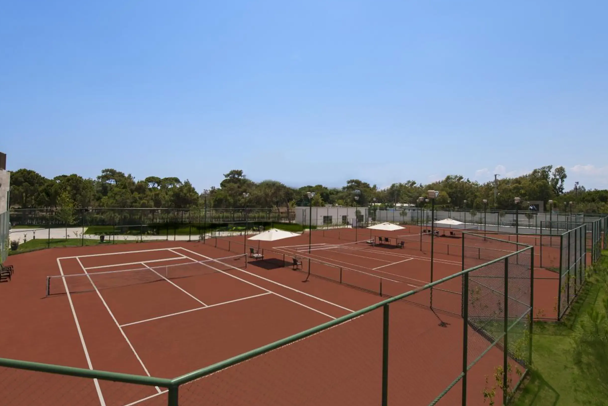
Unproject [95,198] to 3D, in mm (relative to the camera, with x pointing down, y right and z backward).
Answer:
(-899, -43179, -67752)

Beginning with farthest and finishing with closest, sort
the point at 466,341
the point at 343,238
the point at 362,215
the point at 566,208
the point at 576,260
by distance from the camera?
the point at 566,208
the point at 362,215
the point at 343,238
the point at 576,260
the point at 466,341

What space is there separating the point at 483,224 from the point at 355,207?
18.4m

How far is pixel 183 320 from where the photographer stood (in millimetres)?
12421

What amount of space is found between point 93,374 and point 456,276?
219 inches

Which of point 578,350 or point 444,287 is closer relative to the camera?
point 578,350

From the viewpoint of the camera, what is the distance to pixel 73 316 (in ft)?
41.7

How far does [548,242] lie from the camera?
120ft

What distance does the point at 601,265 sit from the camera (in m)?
19.1

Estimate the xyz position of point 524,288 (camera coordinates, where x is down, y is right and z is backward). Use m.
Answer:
(2.48, 6.36, -10.43)

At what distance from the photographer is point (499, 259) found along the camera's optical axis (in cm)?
685

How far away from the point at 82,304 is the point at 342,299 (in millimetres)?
11313

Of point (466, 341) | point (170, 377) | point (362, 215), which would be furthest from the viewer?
point (362, 215)

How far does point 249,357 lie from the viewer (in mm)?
2788

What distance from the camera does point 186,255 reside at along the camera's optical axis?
2710 cm

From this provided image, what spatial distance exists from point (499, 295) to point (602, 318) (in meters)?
2.47

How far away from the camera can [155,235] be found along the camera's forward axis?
3900cm

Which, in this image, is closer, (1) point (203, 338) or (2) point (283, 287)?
(1) point (203, 338)

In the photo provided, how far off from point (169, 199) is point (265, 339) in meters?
53.7

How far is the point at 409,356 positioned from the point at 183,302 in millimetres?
9575

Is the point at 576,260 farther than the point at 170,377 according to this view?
Yes

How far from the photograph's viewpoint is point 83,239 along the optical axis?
105ft

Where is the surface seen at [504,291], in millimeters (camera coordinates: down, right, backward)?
(1817, 4089, -7355)
